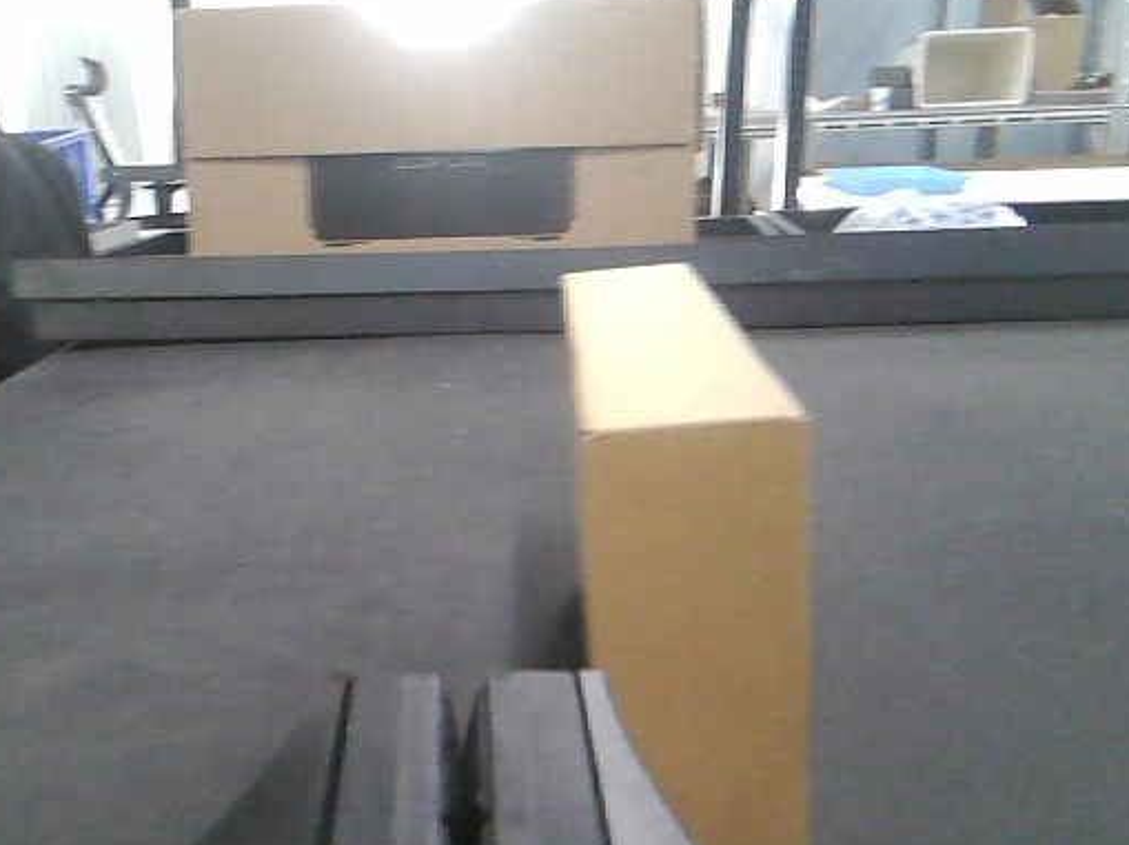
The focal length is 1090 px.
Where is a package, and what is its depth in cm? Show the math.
Position in the image: (693, 438)
Endpoints: (587, 607), (808, 593)
Size in the image = sqrt((808 - 587)^2 + (607 - 593)^2) = 221 px
True size: about 5.2 cm
Distance from the camera = focal length * true size / size in the image = 1090 * 5.2 / 221 = 25.6 cm
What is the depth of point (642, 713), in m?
0.272
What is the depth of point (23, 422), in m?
0.813
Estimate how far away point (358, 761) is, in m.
0.100
